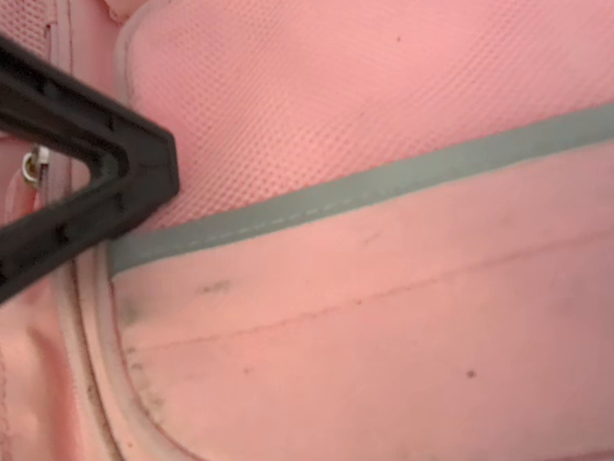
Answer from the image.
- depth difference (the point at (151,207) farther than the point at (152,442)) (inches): 1
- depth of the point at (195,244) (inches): 4
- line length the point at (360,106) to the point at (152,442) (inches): 3
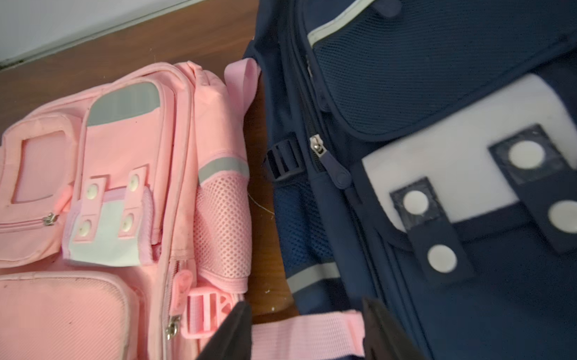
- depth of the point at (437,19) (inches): 7
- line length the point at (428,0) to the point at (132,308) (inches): 13
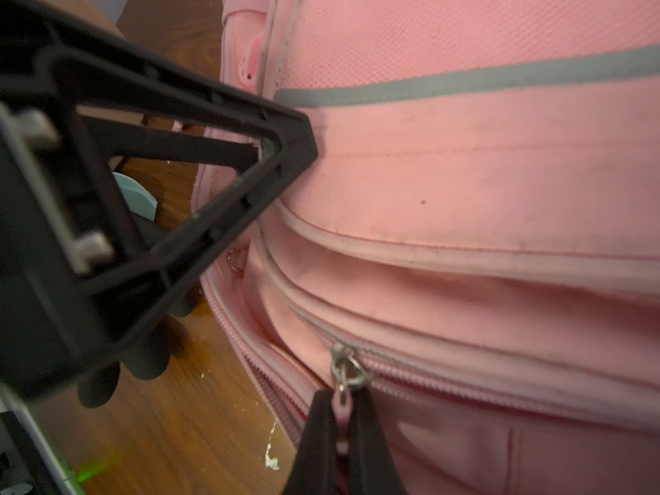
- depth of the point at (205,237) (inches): 3
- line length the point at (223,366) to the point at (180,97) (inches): 7
